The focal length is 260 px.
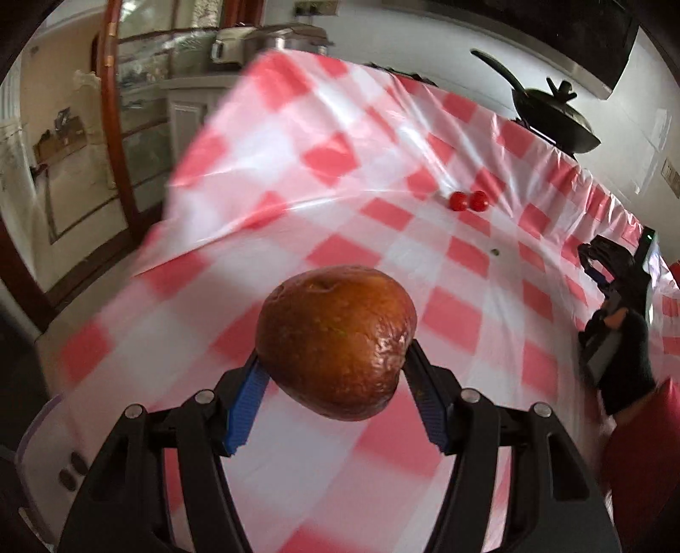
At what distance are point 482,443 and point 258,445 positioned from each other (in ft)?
0.394

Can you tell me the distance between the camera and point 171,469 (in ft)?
0.314

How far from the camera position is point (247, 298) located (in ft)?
0.622

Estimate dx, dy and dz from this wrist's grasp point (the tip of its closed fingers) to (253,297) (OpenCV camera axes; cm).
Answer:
(-6.5, -2.1, 6.1)

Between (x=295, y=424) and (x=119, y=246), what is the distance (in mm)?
1529

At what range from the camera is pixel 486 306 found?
23.4 cm

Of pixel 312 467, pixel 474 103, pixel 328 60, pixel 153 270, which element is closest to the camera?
pixel 312 467

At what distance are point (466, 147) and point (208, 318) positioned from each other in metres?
0.460

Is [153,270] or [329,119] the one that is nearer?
[153,270]

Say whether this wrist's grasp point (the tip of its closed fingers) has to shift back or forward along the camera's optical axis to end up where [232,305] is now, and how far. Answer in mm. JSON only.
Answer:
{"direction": "forward", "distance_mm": 53}

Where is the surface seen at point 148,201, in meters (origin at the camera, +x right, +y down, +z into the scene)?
(-1.055, -0.436, 1.119)

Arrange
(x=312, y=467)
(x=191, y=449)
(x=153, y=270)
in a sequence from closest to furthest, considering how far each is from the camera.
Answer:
1. (x=191, y=449)
2. (x=312, y=467)
3. (x=153, y=270)

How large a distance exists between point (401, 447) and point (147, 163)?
4.954ft

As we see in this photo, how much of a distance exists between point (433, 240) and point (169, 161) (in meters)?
1.441

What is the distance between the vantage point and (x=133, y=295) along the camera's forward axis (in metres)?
0.166

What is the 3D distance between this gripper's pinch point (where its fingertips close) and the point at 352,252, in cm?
13.3

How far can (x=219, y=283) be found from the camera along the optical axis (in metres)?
0.193

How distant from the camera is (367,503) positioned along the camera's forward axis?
10.7cm

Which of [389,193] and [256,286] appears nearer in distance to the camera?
[256,286]

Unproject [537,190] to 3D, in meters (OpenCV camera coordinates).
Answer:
(0.351, -0.158, 0.345)

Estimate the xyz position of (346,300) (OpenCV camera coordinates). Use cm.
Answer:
(0.2, 0.7, 8.7)

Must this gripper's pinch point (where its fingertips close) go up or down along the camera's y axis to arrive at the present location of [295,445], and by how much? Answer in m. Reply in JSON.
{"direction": "down", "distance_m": 0.059}

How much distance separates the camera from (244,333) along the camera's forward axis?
17.0 cm

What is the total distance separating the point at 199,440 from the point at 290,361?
0.040 metres

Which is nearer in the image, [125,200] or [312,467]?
[312,467]

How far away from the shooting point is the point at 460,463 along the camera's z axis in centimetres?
4.9

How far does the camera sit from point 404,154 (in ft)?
1.050
